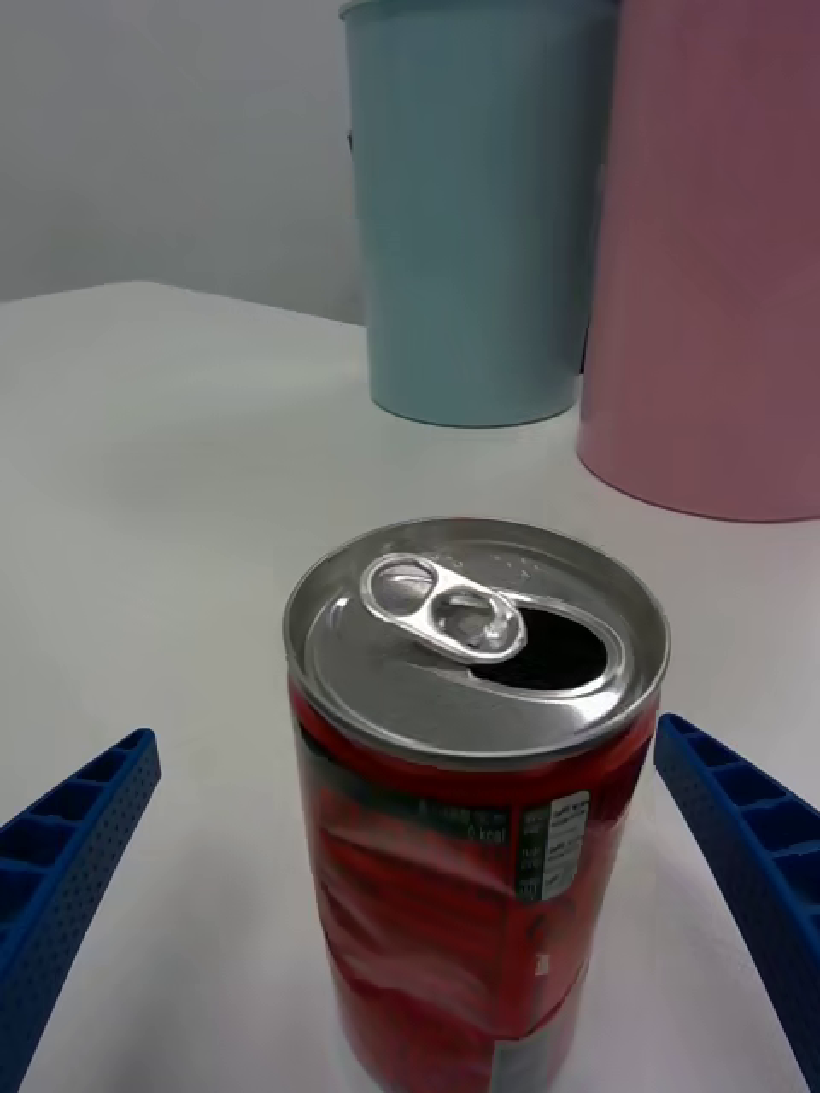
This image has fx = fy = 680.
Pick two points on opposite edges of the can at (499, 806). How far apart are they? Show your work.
True span ≈ 4.4 cm
Opposite edges: (304, 806), (627, 806)
Span in the image = 627 − 304 = 323 px
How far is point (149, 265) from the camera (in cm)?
142.5
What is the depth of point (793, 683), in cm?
22.5
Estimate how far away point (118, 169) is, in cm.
131.3
